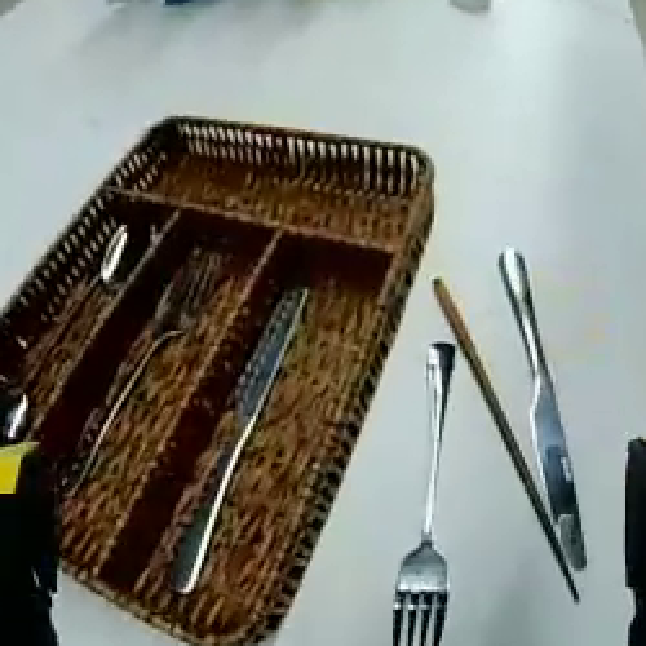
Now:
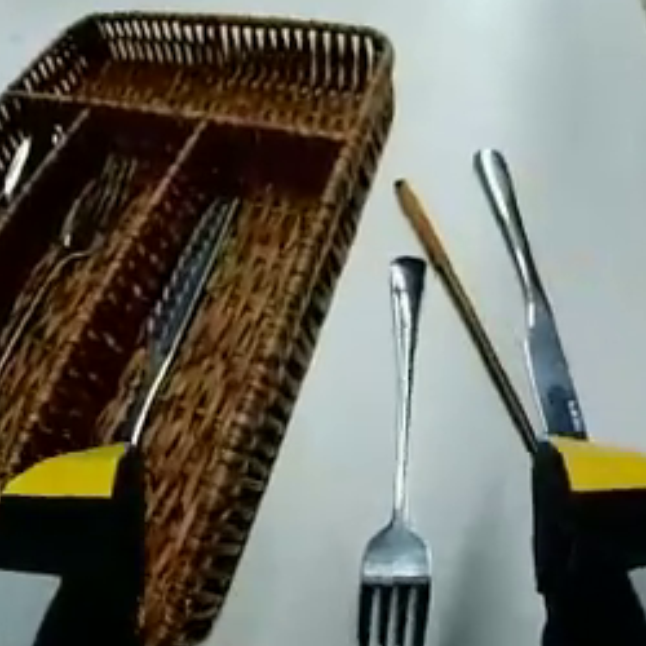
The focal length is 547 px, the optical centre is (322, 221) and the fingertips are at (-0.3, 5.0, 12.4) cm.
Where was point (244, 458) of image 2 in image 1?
[316, 495]
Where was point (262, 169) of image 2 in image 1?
[326, 268]
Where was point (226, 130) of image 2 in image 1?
[298, 238]
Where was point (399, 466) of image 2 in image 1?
[429, 503]
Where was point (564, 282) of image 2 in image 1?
[566, 362]
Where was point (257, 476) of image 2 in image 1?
[322, 509]
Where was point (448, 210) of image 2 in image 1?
[475, 304]
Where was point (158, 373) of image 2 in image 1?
[245, 430]
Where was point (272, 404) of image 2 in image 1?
[338, 456]
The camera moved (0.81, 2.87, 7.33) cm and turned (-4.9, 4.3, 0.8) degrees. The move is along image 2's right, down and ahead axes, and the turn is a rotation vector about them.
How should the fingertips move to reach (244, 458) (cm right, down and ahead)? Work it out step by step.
Match in image 1: (316, 495)
Lens distortion: too large to triangulate
Estimated depth ≈ 18.4 cm
Right of the camera ≈ -2.8 cm
Down from the camera ≈ 8.6 cm
From the fingertips = (right, down, depth) - fingertips = (-2.8, 8.6, 18.4) - (-0.3, 5.0, 12.4) = (-2.5, 3.6, 6.0) cm
Between the fingers? no
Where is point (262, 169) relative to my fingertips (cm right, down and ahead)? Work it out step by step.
Match in image 1: (326, 268)
Lens distortion: small
With the camera's turn undone = (326, 268) rotated by (4.9, -4.3, -0.8) degrees = (285, 221)
Disparity in y = 221 - 169 = 52 px
Pixels from centre = 221 - 221 = 0 px
Depth = (focal length * move down - pixels from centre * move ahead) / disparity = (547 * 2.87 - 0 * 7.33) / 52 = (1569.89 - 0) / 52 = 1569.89 / 52 = 30.2 cm
Right of the camera = (x - centre x) * depth / focal length = (262 - 322) * 30.2 / 547 = -3.3 cm
Down from the camera = (y - centre y) * depth / focal length = (169 - 221) * 30.2 / 547 = -2.9 cm
From the fingertips = (right, down, depth) - fingertips = (-3.3, -2.9, 30.2) - (-0.3, 5.0, 12.4) = (-3.0, -7.9, 17.8) cm
Between the fingers? no
